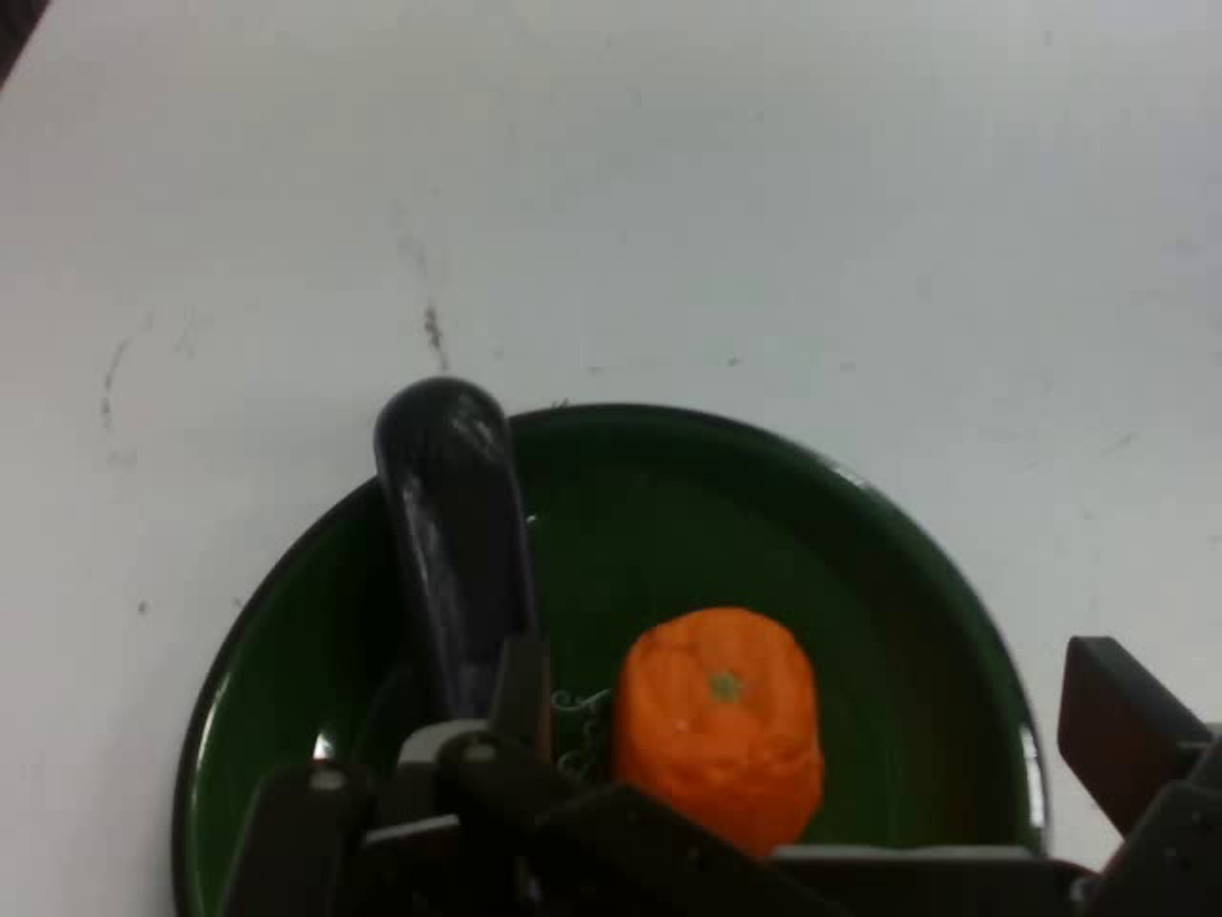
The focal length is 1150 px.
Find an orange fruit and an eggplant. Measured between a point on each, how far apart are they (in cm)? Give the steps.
Orange fruit: at (722, 723), depth: about 28.3 cm
Eggplant: at (455, 535), depth: about 30.8 cm
Offset across the image: about 8.2 cm
Depth offset = 30.8 - 28.3 = 2.5 cm
Total distance = sqrt(offset across the image^2 + depth offset^2) = sqrt(8.2^2 + 2.5^2) = 8.6 cm
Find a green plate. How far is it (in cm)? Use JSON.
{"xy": [898, 572], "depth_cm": 32.7}
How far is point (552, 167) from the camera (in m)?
0.460
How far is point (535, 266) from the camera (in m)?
0.432
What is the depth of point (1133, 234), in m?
0.425
